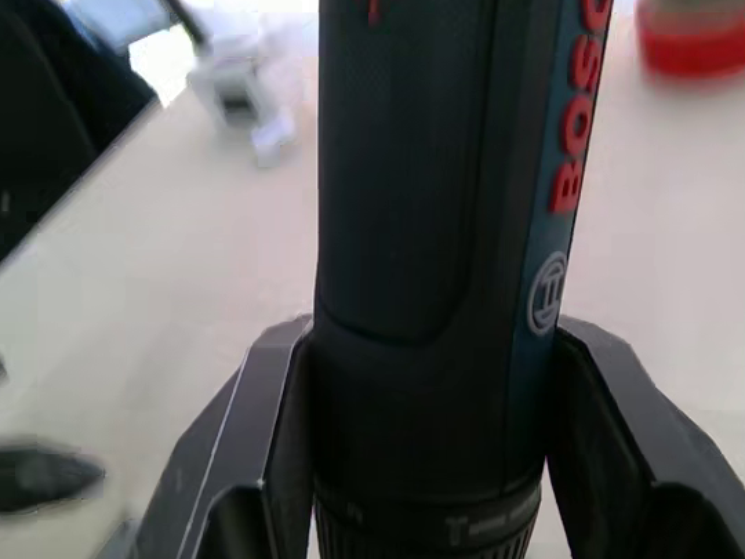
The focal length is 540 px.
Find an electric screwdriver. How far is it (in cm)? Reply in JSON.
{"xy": [460, 72], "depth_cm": 5.8}
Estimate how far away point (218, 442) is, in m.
0.062
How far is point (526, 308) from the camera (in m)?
0.067
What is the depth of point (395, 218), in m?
0.065
